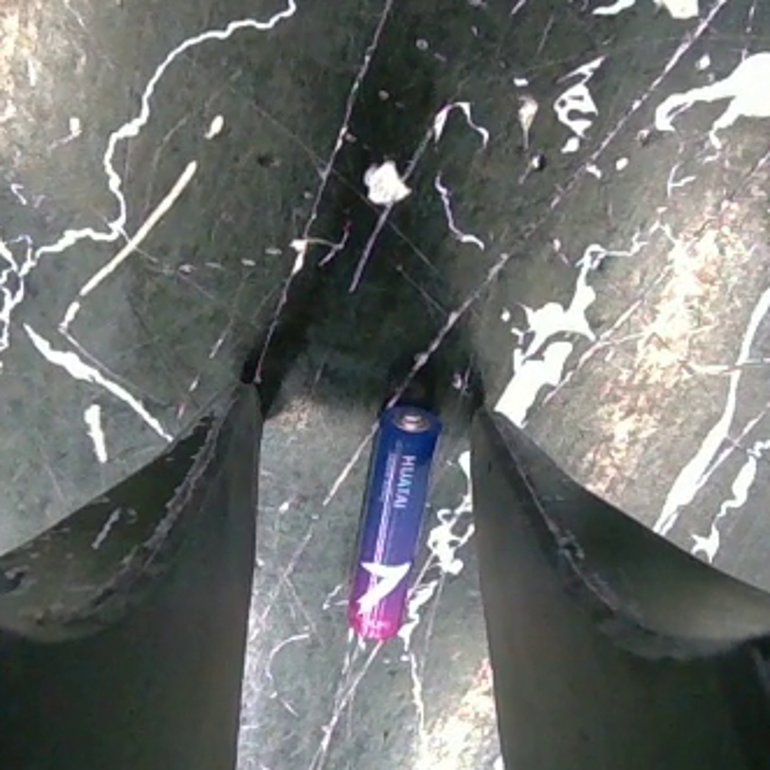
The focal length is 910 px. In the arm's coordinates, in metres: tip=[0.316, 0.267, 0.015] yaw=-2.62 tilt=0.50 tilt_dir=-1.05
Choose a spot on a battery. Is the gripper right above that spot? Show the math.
Battery: pixel (405, 445)
Spot straight below the gripper: (375, 435)
Error right in the picture ≈ 0.005 m
Error up in the picture ≈ -0.002 m
Picture right, in the arm's axes = (cos(yaw), sin(yaw)) = (cos(-2.62), sin(-2.62)) = (-0.867, -0.498)
Picture up, in the arm's axes = (-sin(yaw), cos(yaw)) = (0.498, -0.867)
Move = error right × picture right + error up × picture up = 0.005 × (-0.867, -0.498) + (-0.002) × (0.498, -0.867) = (-0.005, -0.001) m
Goal = tip + move = (0.316, 0.267) + (-0.005, -0.001) = (0.311, 0.266) m
Length of the move = √((-0.005)² + (-0.001)²) = 0.005 m
Lined up (within 0.02 m)? 0.005 < 0.02, so yes
